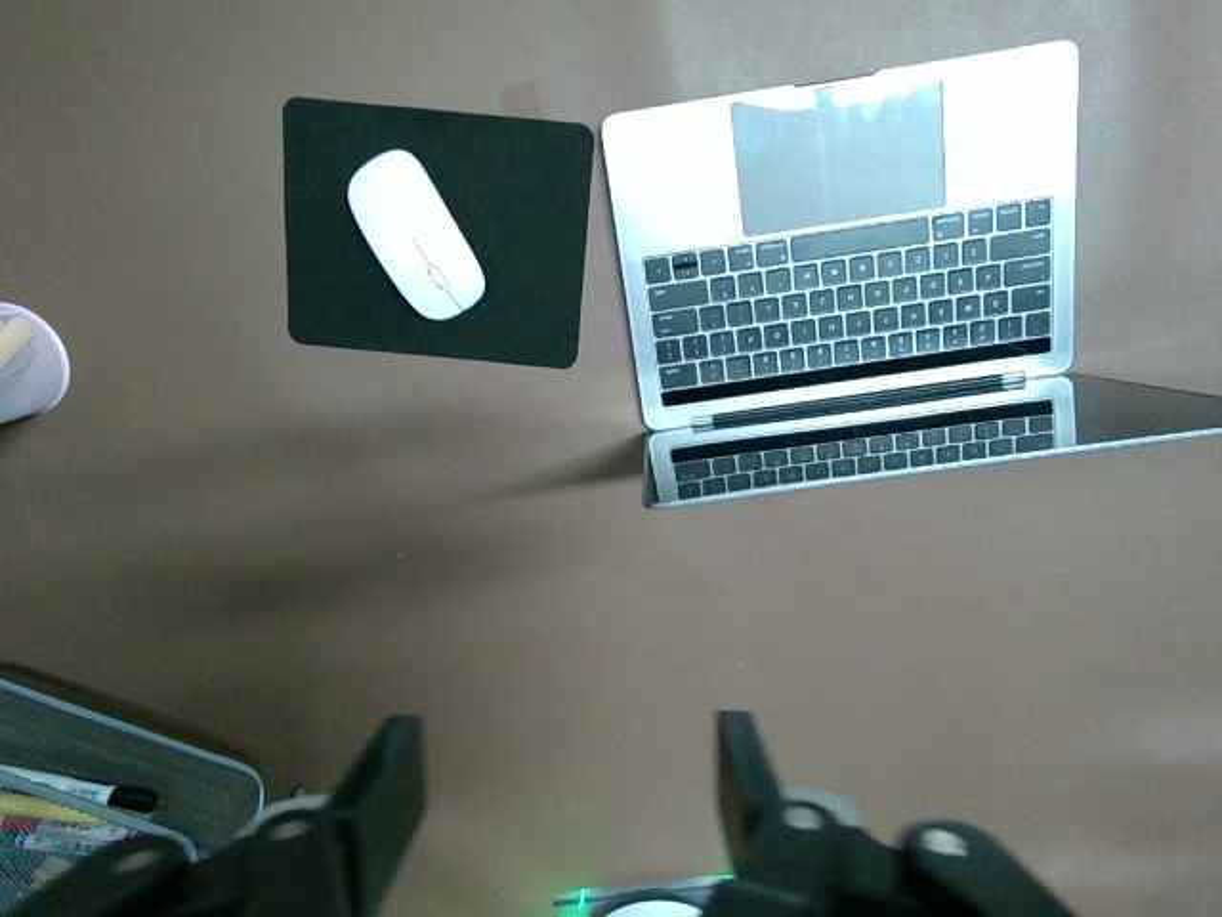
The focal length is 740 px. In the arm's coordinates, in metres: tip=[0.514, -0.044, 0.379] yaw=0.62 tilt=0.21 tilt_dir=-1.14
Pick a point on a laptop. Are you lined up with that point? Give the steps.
Laptop: pixel (846, 249)
Where the gripper would land: (622, 397)
Gap right in the image ~ 0.152 m
Gap up in the image ~ 0.099 m
Image right, in the arm's axes = (cos(yaw), sin(yaw)) = (cos(0.62), sin(0.62)) = (0.814, 0.581)
Image up, in the arm's axes = (-sin(yaw), cos(yaw)) = (-0.581, 0.814)
Move = gap right * image right + gap up * image up = 0.152 * (0.814, 0.581) + 0.099 * (-0.581, 0.814) = (0.066, 0.169) m
New position = tip + move = (0.514, -0.044) + (0.066, 0.169) = (0.580, 0.125) m
Length of the move = sqrt(0.066**2 + 0.169**2) = 0.181 m
Lined up (within 0.02 m)? 0.181 >= 0.02, so no
